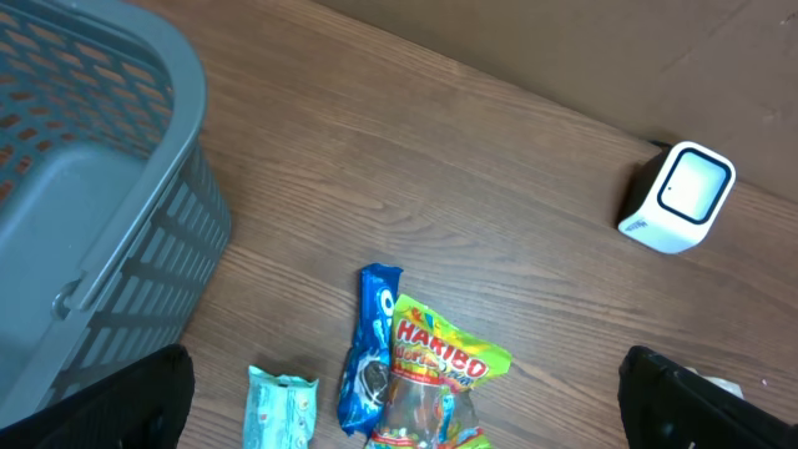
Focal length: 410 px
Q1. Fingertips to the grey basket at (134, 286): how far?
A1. ~10.3 inches

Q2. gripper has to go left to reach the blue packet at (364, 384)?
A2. Yes

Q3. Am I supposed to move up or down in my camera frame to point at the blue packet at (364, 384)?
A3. Down

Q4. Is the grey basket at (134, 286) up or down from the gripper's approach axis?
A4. Down

